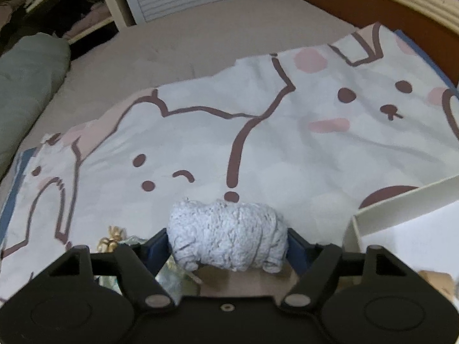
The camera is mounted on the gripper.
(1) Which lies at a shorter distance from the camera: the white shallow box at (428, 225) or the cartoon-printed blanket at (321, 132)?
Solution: white shallow box
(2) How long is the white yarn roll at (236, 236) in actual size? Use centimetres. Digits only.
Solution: 6.3
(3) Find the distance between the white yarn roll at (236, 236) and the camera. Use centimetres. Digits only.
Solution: 11.4
